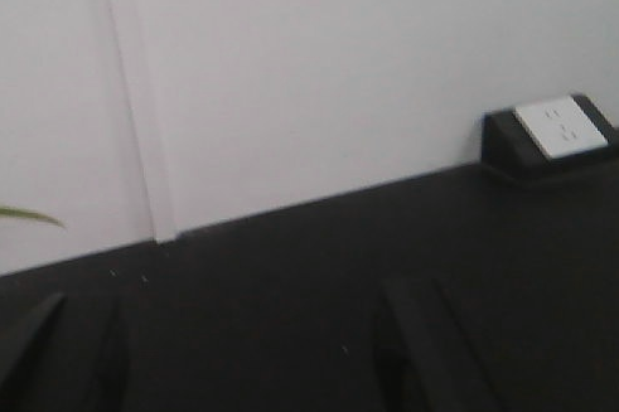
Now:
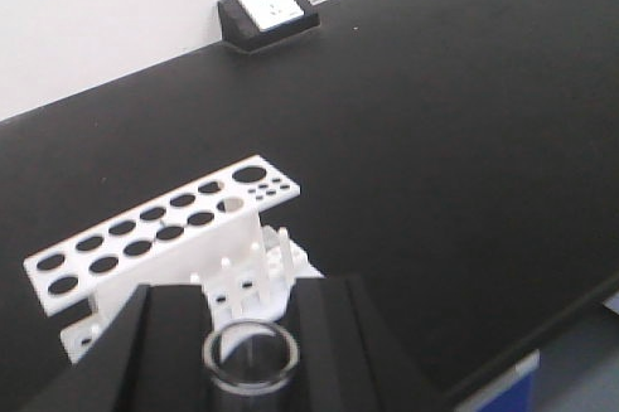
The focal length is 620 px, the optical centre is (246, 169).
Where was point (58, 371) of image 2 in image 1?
out of view
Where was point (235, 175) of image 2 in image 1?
out of view
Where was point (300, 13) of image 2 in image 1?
[603, 142]
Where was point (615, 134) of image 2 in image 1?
out of view
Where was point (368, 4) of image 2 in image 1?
out of view
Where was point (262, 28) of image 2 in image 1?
[550, 156]
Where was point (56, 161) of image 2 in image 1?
[271, 306]
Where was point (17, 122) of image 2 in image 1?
[218, 234]
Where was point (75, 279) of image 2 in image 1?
out of view
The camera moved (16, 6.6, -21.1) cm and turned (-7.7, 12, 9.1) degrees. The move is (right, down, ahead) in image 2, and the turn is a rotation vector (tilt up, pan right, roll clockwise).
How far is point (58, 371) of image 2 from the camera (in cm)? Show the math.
Match in image 1: out of view, so can't triangulate
Estimated depth: about 51.3 cm
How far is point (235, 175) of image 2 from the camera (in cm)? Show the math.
Match in image 1: out of view, so can't triangulate
Estimated depth: about 55.4 cm
